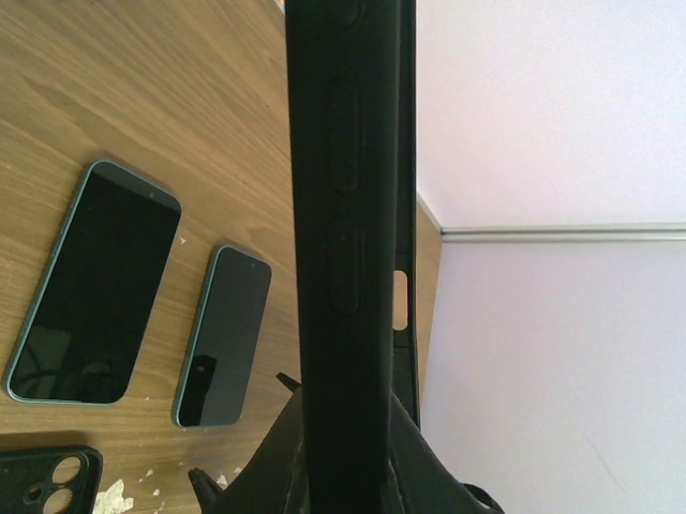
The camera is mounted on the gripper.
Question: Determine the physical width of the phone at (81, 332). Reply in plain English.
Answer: 0.069 m or so.

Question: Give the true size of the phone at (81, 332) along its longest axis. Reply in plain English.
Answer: Estimated 0.146 m.

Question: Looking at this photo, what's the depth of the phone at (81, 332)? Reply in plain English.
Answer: Close to 0.251 m.

